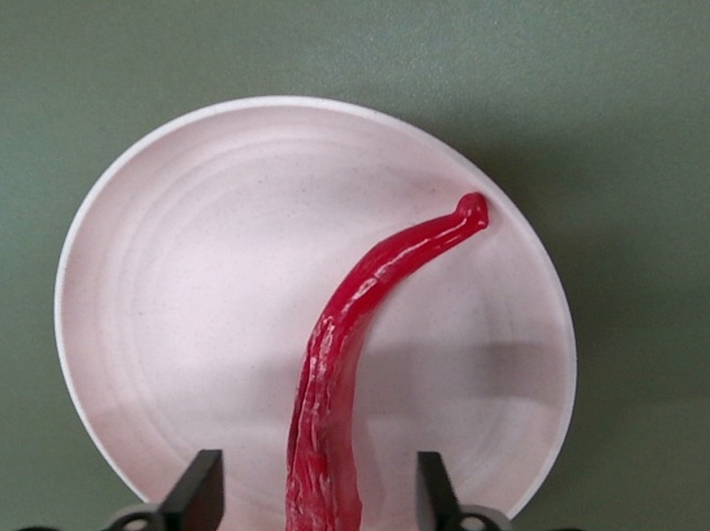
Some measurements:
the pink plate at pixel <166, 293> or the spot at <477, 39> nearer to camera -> Looking at the pink plate at pixel <166, 293> and the spot at <477, 39>, the camera sits closer to the spot at <477, 39>.
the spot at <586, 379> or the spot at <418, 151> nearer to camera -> Looking at the spot at <586, 379> and the spot at <418, 151>, the camera sits closer to the spot at <418, 151>.
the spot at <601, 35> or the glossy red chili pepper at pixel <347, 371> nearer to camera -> Looking at the spot at <601, 35> and the glossy red chili pepper at pixel <347, 371>, the camera sits closer to the spot at <601, 35>.
